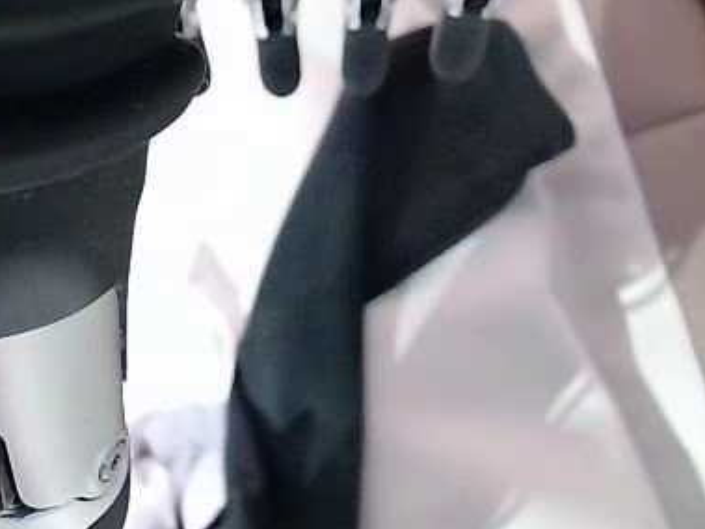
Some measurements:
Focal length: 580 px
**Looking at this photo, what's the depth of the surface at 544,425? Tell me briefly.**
Estimated at 0.331 meters.

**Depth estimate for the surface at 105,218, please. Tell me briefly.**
Maybe 0.066 meters.

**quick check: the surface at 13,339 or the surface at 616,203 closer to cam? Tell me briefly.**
Looks like the surface at 13,339.

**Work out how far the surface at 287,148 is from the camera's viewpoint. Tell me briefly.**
About 0.345 meters from the camera.

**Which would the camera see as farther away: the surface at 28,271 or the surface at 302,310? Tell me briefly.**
The surface at 302,310 is further away.

